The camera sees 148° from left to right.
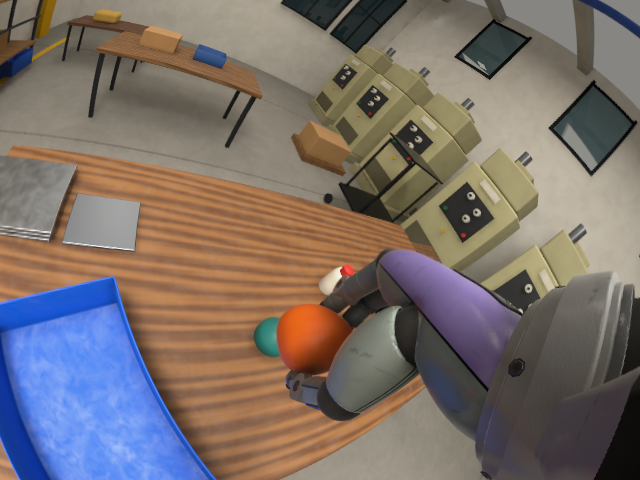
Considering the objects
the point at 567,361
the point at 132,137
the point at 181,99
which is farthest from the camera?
the point at 181,99

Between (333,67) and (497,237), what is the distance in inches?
260.35

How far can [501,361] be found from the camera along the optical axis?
4.1 centimetres

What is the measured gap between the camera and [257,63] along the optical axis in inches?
216.86

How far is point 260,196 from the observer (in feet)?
3.685

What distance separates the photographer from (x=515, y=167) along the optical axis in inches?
96.43

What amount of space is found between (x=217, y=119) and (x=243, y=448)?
3455 mm

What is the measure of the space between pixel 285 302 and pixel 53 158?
1.076 metres

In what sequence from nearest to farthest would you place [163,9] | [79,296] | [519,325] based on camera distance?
1. [519,325]
2. [79,296]
3. [163,9]

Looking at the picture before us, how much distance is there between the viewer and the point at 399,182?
377.7 centimetres

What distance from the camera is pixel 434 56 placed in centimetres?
464.0

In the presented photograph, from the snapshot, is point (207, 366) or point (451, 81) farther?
point (451, 81)

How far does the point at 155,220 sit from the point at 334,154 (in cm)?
340.4

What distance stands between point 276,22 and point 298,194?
17.793ft

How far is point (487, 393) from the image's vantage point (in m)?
0.039

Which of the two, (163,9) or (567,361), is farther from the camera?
(163,9)

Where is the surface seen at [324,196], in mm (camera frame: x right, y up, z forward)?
(59, 569, 3213)

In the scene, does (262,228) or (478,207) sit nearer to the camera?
(262,228)

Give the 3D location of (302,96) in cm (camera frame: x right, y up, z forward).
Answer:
(-49.3, 403.9, 617.4)

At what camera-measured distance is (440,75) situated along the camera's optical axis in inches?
179.48

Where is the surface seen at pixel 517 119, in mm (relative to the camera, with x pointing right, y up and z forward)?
(3800, 2319, 3303)

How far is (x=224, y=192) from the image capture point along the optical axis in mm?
991

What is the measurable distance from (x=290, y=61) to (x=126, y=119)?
18.335ft
